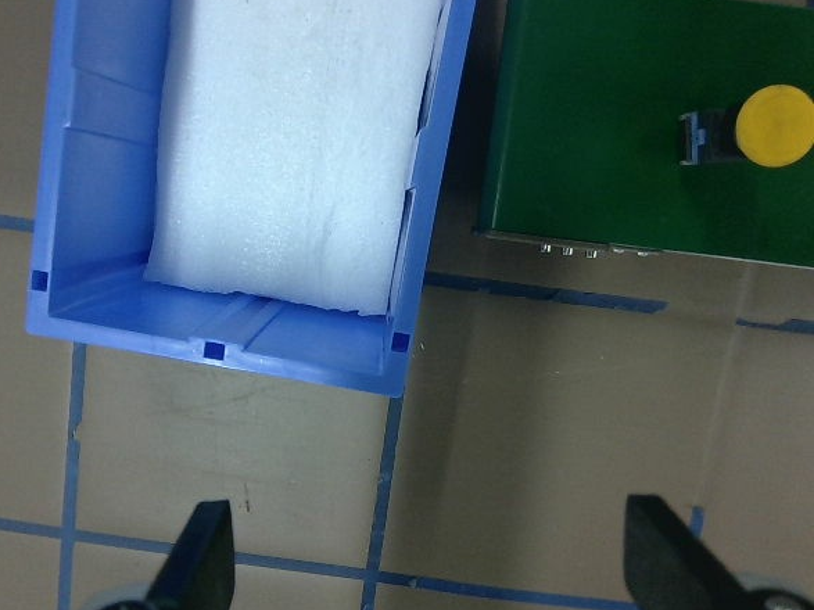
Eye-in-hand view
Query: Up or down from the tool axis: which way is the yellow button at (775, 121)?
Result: Up
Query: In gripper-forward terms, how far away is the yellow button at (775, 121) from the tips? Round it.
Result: 0.15 m
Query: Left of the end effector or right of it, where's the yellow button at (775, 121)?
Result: Right
